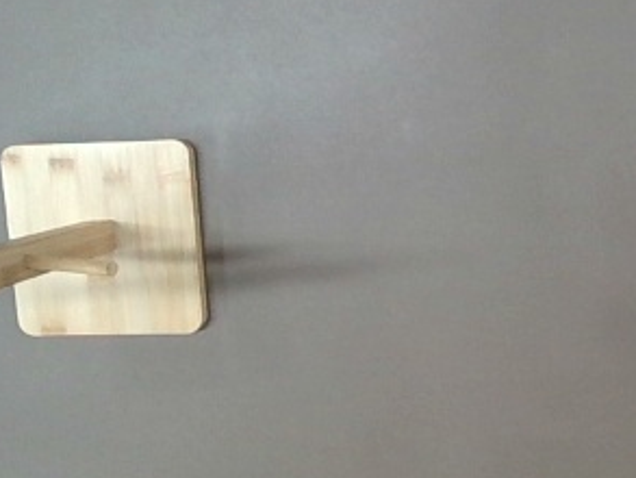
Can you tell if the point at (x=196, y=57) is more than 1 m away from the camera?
No
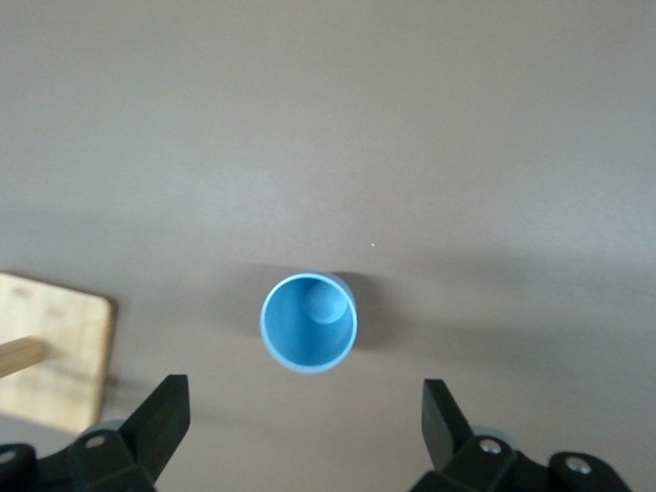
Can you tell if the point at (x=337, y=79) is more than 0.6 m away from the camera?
No
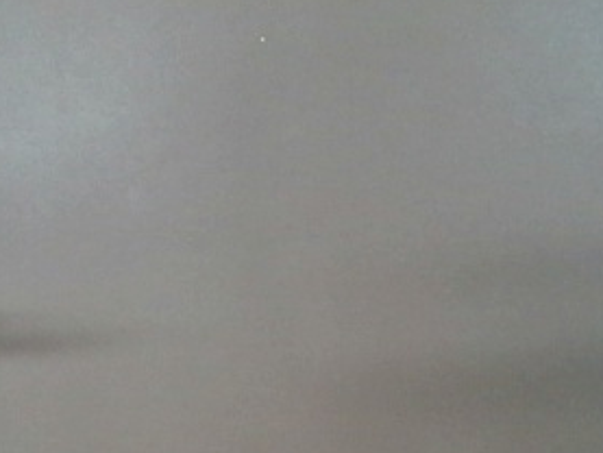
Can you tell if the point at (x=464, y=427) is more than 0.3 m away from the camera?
Yes
